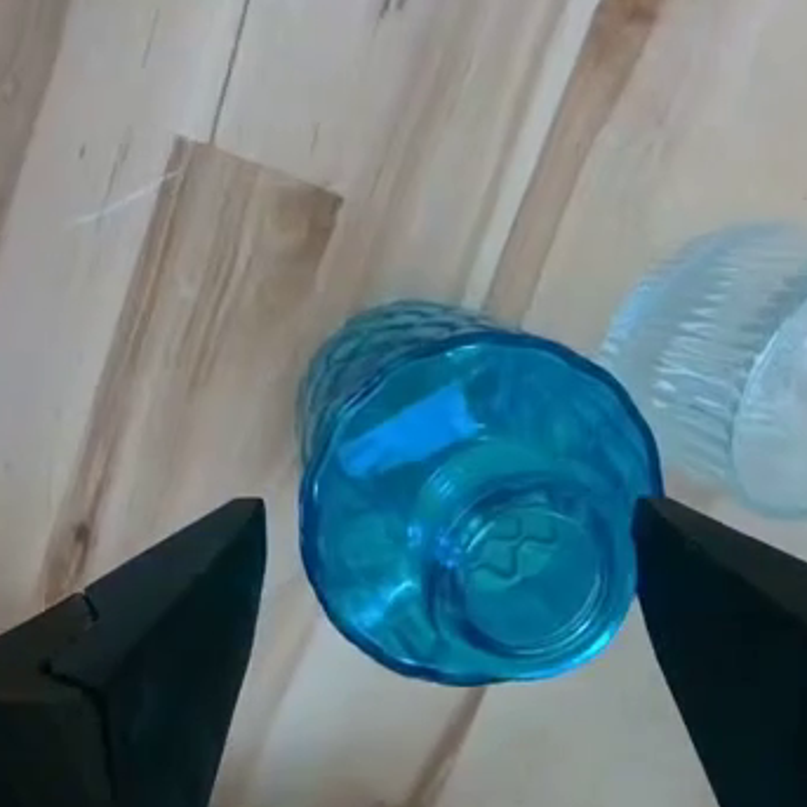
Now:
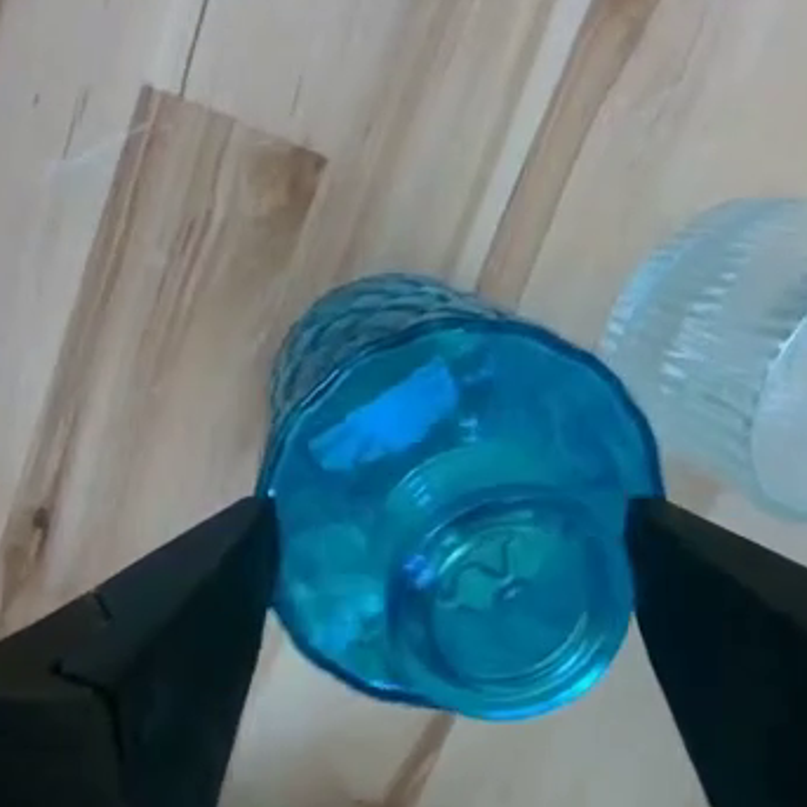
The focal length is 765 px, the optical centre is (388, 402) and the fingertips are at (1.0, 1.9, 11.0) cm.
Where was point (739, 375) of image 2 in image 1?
[720, 386]
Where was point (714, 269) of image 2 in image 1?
[698, 291]
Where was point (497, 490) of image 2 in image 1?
[515, 477]
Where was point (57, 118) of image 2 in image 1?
[100, 167]
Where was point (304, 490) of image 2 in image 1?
[341, 486]
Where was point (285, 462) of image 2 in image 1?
[321, 459]
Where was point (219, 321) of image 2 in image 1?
[246, 348]
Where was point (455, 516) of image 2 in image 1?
[476, 501]
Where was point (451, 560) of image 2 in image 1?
[476, 540]
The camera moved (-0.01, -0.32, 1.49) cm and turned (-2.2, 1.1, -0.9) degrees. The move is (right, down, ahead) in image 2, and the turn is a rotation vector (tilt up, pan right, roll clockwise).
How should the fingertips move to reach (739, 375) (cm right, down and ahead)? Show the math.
Same point in image 1: (720, 386)
Lens distortion: small
Corrected for the turn = (720, 386) rotated by (2.2, -1.1, 0.9) degrees = (704, 362)
Parallax in x = 704 - 739 = -35 px
Pixels from centre = 704 - 388 = 316 px
Depth = (focal length × move right - pixels from centre × move ahead) / parallax = (765 × (-0.01) - 316 × 1.49) / (-35) = (-7.65 - 470.84) / (-35) = -478.49 / (-35) = 13.7 cm
Right of the camera = (x - centre x) × depth / focal length = (739 - 388) × 13.7 / 765 = 6.3 cm
Down from the camera = (y - centre y) × depth / focal length = (375 - 402) × 13.7 / 765 = -0.5 cm
Offset = (right, down, depth) - fingertips = (6.3, -0.5, 13.7) - (1.0, 1.9, 11.0) = (5.3, -2.4, 2.7) cm
Between the fingers? no
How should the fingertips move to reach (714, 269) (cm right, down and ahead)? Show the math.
Same point in image 1: (698, 291)
Lens distortion: small
Corrected for the turn = (698, 291) rotated by (2.2, -1.1, 0.9) degrees = (685, 267)
Parallax in x = 685 - 714 = -29 px
Pixels from centre = 685 - 388 = 297 px
Depth = (focal length × move right - pixels from centre × move ahead) / parallax = (765 × (-0.01) - 297 × 1.49) / (-29) = (-7.65 - 442.53) / (-29) = -450.18 / (-29) = 15.5 cm
Right of the camera = (x - centre x) × depth / focal length = (714 - 388) × 15.5 / 765 = 6.6 cm
Down from the camera = (y - centre y) × depth / focal length = (269 - 402) × 15.5 / 765 = -2.7 cm
Offset = (right, down, depth) - fingertips = (6.6, -2.7, 15.5) - (1.0, 1.9, 11.0) = (5.6, -4.6, 4.5) cm
Between the fingers? no
